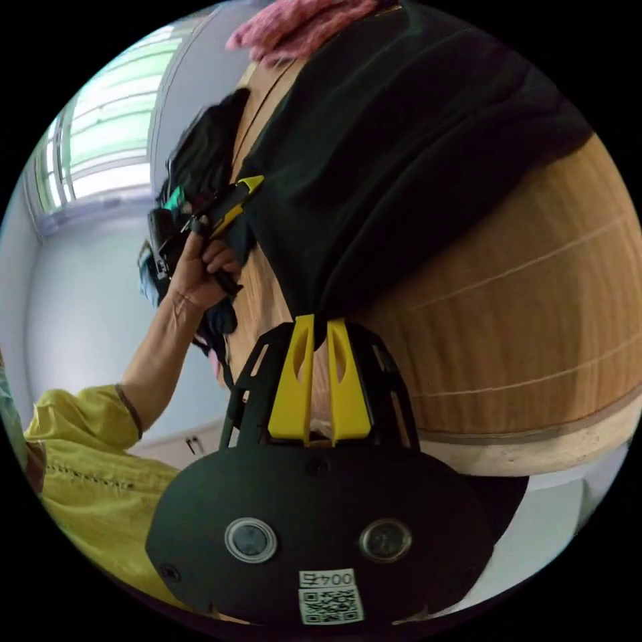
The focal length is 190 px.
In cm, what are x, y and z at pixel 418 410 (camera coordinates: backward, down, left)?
(-12.3, 6.5, -7.6)

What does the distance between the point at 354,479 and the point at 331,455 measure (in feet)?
0.033

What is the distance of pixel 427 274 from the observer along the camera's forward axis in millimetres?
102

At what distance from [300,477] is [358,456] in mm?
18

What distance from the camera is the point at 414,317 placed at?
0.116m

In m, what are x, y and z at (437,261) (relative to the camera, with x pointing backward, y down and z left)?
(-0.095, -0.039, -0.071)

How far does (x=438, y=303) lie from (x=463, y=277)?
0.073 feet

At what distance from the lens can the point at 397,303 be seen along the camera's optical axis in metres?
0.123

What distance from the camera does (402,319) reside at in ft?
0.404

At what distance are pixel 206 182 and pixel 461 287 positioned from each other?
0.741 metres

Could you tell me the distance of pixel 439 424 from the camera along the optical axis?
0.351ft

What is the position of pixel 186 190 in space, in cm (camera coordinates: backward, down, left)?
(-44.5, -47.3, 46.5)

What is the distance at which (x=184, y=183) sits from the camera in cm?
43.3

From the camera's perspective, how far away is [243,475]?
0.041 metres

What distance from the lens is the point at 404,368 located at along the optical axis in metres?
0.128

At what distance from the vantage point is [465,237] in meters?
0.079
